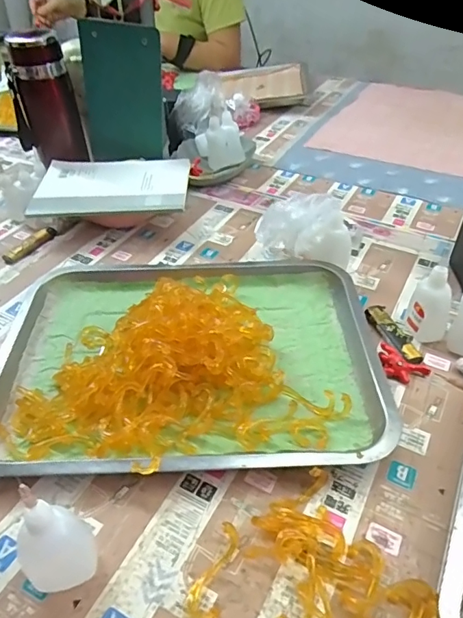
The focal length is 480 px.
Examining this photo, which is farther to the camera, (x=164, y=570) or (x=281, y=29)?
(x=281, y=29)

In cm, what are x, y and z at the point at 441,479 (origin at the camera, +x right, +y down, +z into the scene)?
(16.1, 13.1, 37.1)

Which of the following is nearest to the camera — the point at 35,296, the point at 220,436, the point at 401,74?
the point at 220,436

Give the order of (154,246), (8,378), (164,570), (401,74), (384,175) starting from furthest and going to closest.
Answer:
(401,74)
(384,175)
(154,246)
(8,378)
(164,570)

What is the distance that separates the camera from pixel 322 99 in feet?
3.265

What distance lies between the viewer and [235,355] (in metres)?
0.432

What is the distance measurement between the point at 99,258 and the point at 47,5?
109.7 cm

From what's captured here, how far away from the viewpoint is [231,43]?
1279 millimetres

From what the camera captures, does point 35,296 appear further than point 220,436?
Yes

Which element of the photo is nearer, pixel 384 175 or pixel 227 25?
pixel 384 175

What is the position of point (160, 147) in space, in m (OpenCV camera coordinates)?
(-0.105, -0.238, 0.715)

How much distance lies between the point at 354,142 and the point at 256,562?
2.358ft

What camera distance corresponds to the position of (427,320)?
0.467 metres

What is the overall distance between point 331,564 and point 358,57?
2.097 m

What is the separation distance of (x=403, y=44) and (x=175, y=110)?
139.1 centimetres

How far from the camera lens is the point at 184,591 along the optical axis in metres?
0.314

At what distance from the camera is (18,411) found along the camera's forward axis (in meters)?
0.419

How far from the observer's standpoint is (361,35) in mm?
1941

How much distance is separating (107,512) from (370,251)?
423 millimetres

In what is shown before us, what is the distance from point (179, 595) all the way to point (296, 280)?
0.342 meters

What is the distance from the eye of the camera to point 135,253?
61.6 cm

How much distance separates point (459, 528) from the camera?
1.008ft

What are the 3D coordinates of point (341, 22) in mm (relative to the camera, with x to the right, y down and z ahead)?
(442, -1153, 1949)
